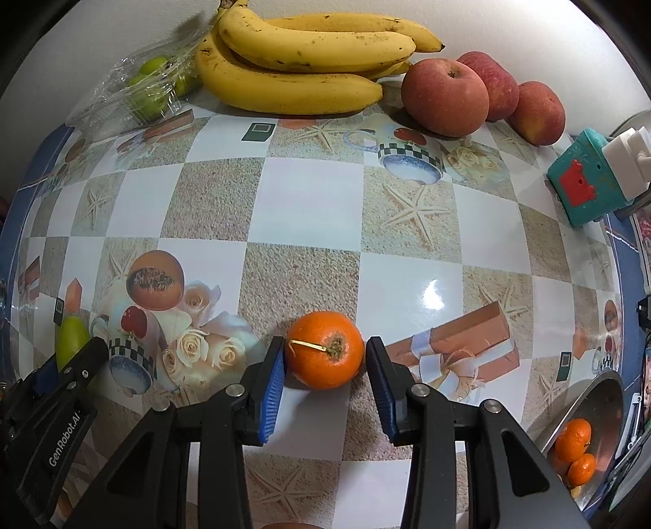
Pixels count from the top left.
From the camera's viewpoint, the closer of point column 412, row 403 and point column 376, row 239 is point column 412, row 403.
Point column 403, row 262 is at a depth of fourteen centimetres.
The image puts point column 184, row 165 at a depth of fifteen centimetres.
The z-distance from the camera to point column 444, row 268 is fourteen centimetres.
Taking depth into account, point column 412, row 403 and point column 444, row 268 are nine centimetres apart.
